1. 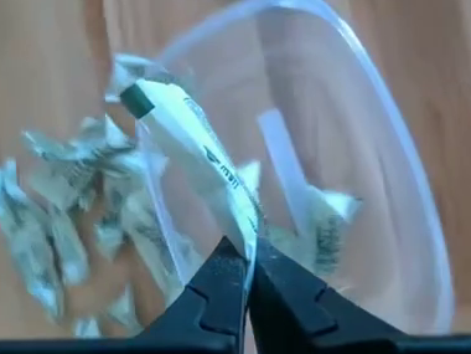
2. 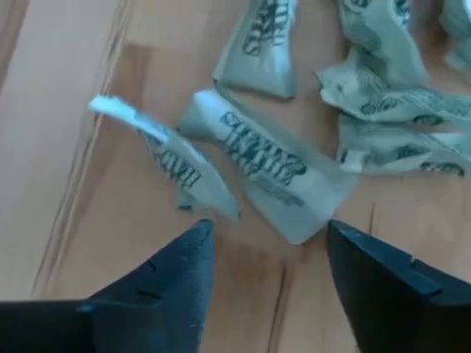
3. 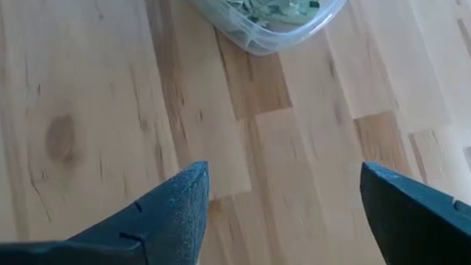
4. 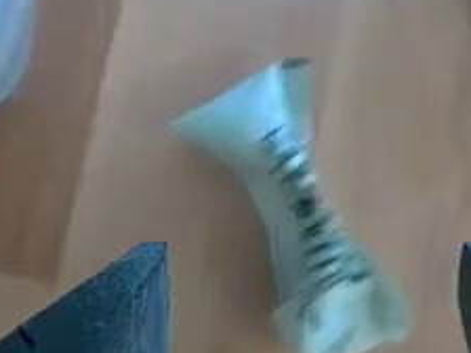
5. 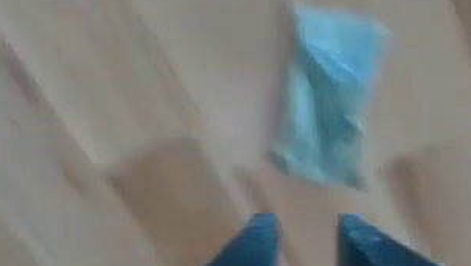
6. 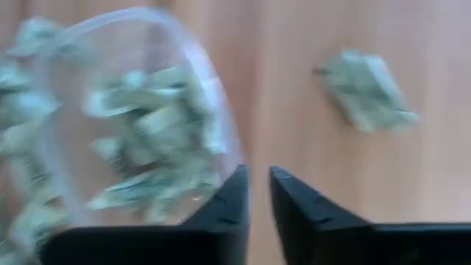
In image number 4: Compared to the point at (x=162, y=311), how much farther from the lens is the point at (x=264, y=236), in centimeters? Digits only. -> 3.5
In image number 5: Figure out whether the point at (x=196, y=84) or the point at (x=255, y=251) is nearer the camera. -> point at (x=255, y=251)
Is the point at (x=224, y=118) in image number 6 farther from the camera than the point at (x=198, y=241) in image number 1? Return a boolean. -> false
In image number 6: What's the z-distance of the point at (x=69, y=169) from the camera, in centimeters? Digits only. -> 17.6
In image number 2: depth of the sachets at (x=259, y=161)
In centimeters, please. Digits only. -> 10.6
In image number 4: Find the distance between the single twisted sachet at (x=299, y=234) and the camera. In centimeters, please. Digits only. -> 12.7
